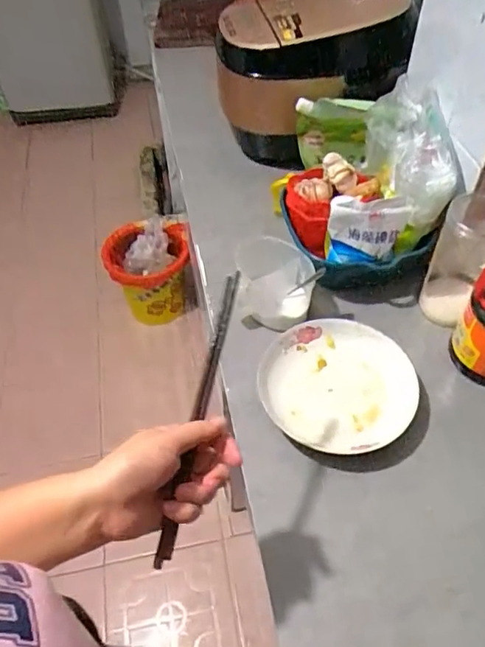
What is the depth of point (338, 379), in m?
0.631
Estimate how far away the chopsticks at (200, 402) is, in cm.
43.2
